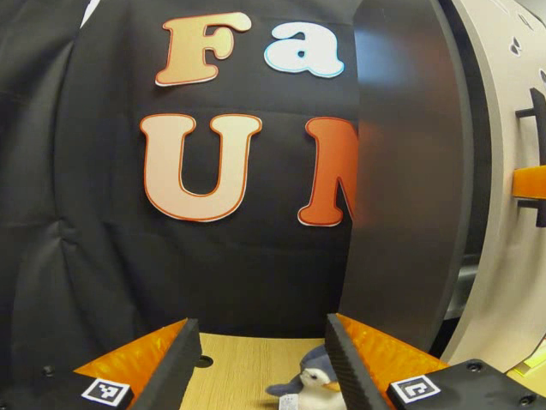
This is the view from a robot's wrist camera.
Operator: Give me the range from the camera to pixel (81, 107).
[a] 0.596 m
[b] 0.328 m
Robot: [a]
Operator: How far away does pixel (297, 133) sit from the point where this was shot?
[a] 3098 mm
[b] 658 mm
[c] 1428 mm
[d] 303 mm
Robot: [b]
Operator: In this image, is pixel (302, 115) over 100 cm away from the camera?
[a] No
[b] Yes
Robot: [a]
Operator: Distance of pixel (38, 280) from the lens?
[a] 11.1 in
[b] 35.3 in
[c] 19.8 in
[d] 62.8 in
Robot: [c]
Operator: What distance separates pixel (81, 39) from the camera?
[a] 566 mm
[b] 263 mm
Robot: [a]
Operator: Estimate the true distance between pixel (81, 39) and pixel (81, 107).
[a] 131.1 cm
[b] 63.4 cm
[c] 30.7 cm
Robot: [c]
